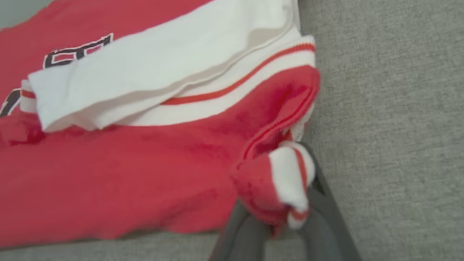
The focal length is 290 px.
Which horizontal direction should the garment near (x=6, y=185) be moved so that it is in the centre of the image, not off to one side? Format: JSON -> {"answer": "right"}
The garment near (x=6, y=185) is the goal: which vertical direction on screen gets the white fabric near (x=93, y=92) there? Format: JSON -> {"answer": "down"}
To reach the garment near (x=6, y=185), does the white fabric near (x=93, y=92) need to go left or right, judging by the image? Format: JSON -> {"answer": "left"}
